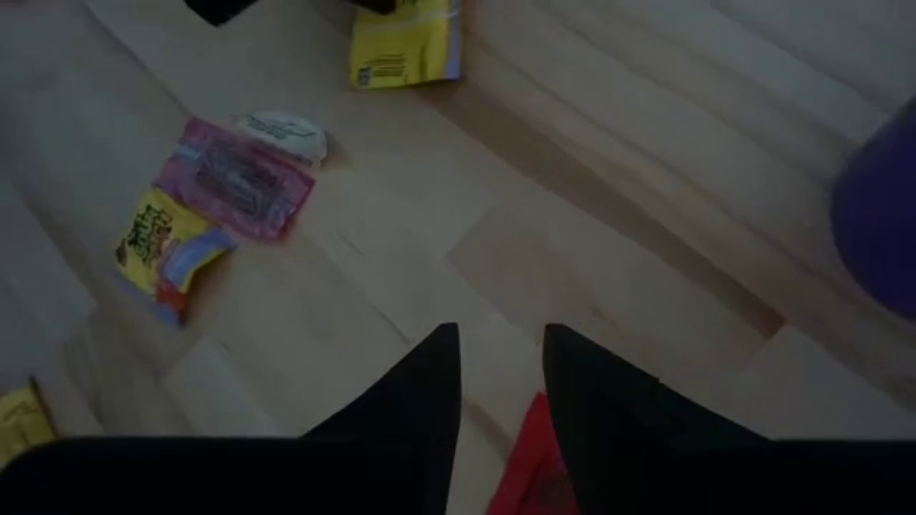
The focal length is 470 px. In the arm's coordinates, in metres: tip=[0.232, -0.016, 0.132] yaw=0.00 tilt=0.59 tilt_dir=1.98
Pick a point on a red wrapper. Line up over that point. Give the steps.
Red wrapper: at (528, 465)
Going straight down, the gripper lands at: (552, 342)
Gap right in the image ≈ -0.013 m
Gap up in the image ≈ -0.062 m
Image right, in the arm's axes = (cos(yaw), sin(yaw)) = (cos(0.00), sin(0.00)) = (1.000, 0.000)
Image up, in the arm's axes = (-sin(yaw), cos(yaw)) = (0.000, 1.000)
Move = gap right × image right + gap up × image up = -0.013 × (1.000, 0.000) + (-0.062) × (0.000, 1.000) = (-0.013, -0.062) m
Target = tip + move = (0.232, -0.016) + (-0.013, -0.062) = (0.219, -0.078) m
Length of the move = √((-0.013)² + (-0.062)²) = 0.063 m
Lined up before the move (within 0.02 m)? 0.063 ≥ 0.02, so no
